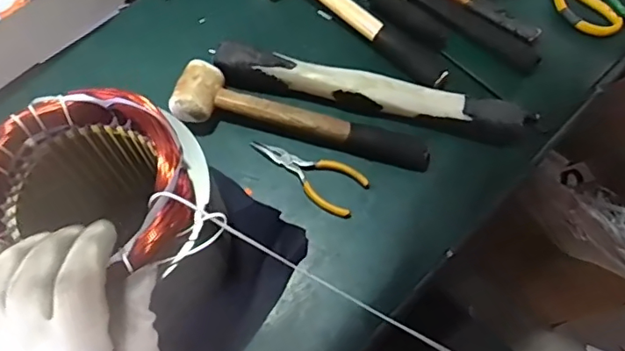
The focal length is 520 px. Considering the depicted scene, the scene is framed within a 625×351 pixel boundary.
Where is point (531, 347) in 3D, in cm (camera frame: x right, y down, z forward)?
(50.7, 39.9, 119.9)

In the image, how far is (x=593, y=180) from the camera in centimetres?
125.3

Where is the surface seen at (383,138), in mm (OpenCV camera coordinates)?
(72, -38, 525)

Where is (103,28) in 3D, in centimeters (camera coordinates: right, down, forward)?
(-24.8, -17.4, 61.4)

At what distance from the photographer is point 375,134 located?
52.5 cm

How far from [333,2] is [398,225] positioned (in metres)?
0.271

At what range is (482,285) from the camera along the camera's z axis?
1.251m

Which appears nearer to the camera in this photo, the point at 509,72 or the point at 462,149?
the point at 462,149

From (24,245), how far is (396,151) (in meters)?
0.346

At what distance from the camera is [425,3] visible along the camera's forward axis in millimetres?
603

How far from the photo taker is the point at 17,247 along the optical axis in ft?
0.924

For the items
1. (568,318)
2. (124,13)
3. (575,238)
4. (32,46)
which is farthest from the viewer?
(568,318)

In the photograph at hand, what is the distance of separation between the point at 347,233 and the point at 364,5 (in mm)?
284

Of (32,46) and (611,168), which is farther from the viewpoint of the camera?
(611,168)

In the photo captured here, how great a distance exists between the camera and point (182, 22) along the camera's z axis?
620 mm

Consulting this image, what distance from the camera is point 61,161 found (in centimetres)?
37.3

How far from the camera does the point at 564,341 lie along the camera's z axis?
1197 mm

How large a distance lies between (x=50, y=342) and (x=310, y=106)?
0.356 metres

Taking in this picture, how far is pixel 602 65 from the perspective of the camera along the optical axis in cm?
59.8

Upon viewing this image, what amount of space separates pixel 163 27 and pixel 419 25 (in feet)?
0.989

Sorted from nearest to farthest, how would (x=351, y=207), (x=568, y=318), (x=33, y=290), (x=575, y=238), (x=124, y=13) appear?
(x=33, y=290), (x=351, y=207), (x=124, y=13), (x=575, y=238), (x=568, y=318)

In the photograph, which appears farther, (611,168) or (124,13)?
(611,168)

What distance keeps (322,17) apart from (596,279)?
91.5 cm
